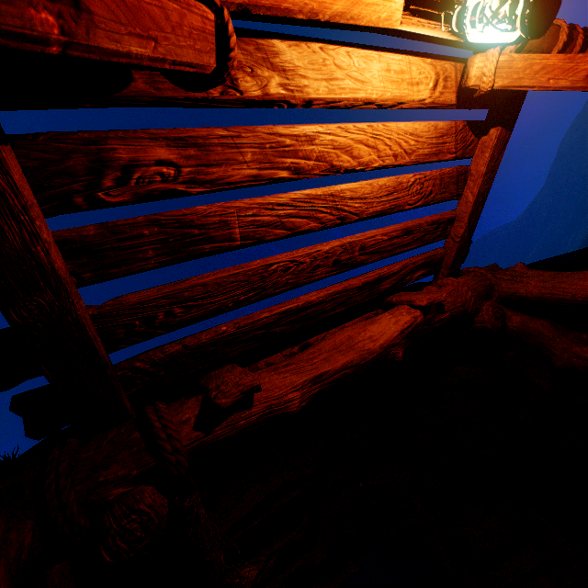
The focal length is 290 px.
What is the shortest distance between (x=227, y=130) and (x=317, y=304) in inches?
61.4

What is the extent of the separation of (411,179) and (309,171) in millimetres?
1107

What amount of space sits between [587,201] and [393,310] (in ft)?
325

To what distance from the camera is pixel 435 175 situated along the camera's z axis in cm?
274

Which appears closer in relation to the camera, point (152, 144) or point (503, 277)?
point (152, 144)

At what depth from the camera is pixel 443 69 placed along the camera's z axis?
2.19 m

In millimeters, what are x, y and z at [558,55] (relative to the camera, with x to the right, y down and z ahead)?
(1734, -1565, 1930)

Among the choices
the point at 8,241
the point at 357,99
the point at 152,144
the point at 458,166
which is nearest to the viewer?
the point at 8,241

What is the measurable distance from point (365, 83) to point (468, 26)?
0.59 m

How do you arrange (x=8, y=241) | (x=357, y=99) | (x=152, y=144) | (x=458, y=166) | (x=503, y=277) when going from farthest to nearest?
(x=503, y=277)
(x=458, y=166)
(x=357, y=99)
(x=152, y=144)
(x=8, y=241)

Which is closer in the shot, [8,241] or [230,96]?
[8,241]

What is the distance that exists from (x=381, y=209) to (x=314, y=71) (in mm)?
1220

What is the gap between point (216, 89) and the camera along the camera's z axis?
1.47 meters

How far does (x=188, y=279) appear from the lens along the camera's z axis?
6.38ft

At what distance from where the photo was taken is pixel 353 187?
89.3 inches

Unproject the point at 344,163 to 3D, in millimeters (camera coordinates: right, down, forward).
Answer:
(362, -940, 2125)

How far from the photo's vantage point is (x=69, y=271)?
4.93 ft

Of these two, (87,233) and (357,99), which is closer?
(87,233)

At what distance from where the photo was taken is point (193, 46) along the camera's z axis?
0.99 m

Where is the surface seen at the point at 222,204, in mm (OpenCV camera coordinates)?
(-434, -547, 1794)

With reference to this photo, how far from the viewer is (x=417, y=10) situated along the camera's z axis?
4.92ft

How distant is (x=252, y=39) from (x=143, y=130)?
70 centimetres

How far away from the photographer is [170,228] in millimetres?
1671
